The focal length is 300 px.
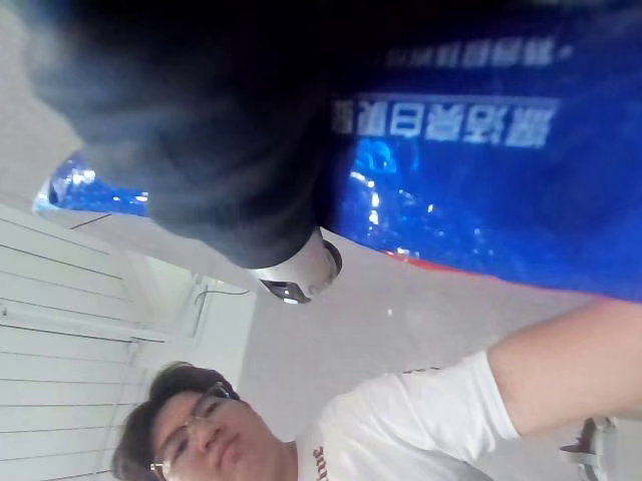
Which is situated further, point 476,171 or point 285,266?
point 285,266

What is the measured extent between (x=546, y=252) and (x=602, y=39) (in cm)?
3.8

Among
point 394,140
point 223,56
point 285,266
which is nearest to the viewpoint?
point 223,56

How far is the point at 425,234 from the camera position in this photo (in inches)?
2.91

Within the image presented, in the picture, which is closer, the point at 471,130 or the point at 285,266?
the point at 471,130

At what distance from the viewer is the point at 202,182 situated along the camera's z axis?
0.197 feet

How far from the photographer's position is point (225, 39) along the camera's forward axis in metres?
0.05

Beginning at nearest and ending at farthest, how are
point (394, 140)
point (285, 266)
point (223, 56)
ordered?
1. point (223, 56)
2. point (394, 140)
3. point (285, 266)

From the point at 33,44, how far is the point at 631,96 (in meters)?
0.10

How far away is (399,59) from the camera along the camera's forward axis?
0.198 feet

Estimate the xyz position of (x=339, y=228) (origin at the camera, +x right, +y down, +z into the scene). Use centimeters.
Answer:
(0.8, -0.6, 8.7)

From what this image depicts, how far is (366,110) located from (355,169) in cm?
1.3

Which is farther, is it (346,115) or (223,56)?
(346,115)

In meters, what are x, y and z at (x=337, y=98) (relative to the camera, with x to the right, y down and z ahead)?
(0.006, -0.033, 0.066)

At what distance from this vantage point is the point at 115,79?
4.7 centimetres

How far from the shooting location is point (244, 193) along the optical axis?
6.5 centimetres

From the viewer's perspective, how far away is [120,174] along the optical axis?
2.54 inches

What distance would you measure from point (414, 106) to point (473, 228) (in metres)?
0.03

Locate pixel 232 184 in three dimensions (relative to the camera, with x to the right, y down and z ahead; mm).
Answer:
(-16, -13, 62)

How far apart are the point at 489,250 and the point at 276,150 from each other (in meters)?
0.05

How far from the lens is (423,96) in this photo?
0.06 meters

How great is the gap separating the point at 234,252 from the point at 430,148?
2.19 inches

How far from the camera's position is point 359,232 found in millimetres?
85
